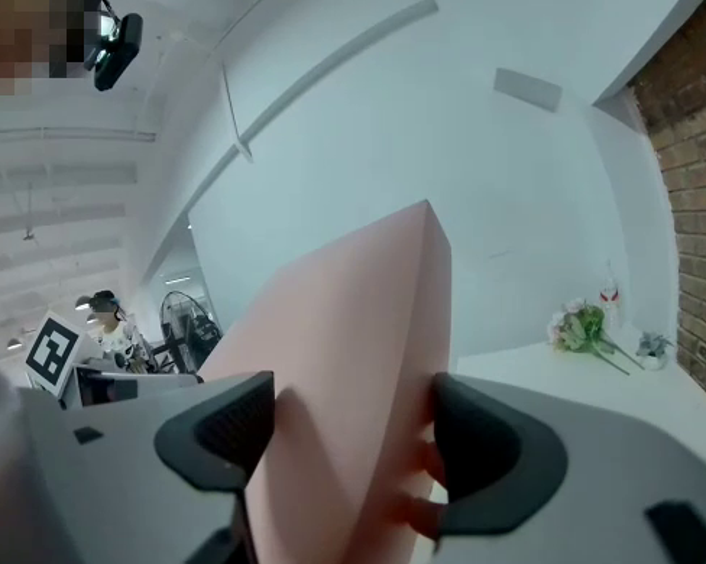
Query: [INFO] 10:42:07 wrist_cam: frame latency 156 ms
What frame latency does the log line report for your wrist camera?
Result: The log line reports a frame latency of 156 ms.
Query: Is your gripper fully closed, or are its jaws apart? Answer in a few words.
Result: Jaws apart, around an object
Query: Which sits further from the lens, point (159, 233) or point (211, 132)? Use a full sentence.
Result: Between point (211, 132) and point (159, 233), the object deeper in the scene is point (159, 233).
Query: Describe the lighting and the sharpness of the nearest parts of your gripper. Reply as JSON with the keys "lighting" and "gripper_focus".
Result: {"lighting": "bright", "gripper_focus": "blurry"}
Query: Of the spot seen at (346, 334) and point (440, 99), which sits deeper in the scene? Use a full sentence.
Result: Looking at the spot seen at (346, 334) and point (440, 99), the one further back is point (440, 99).
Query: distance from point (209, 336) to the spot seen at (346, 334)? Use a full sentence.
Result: The real-world distance between point (209, 336) and the spot seen at (346, 334) is approximately 177.3 cm.
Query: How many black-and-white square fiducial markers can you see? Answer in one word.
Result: One
